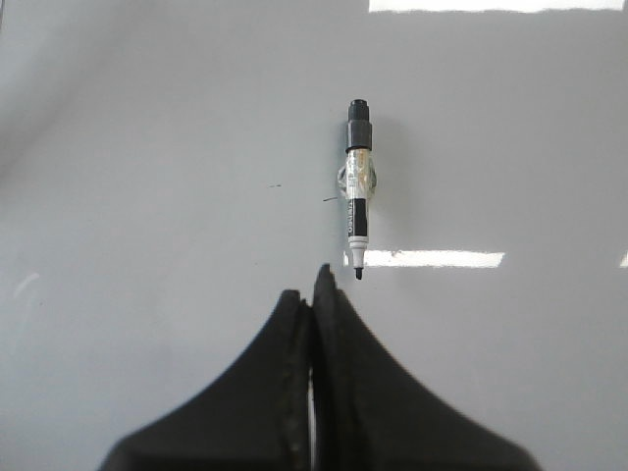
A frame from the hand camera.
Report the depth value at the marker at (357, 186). The camera is 34.9 cm from the marker at (357, 186).
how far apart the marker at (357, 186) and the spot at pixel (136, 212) Around 17.1 cm.
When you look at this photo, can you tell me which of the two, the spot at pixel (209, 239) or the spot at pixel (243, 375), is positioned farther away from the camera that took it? The spot at pixel (209, 239) is more distant.
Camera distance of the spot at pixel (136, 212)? Maybe 37.4 cm.
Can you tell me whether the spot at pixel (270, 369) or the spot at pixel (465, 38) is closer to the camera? The spot at pixel (270, 369) is the nearer one.
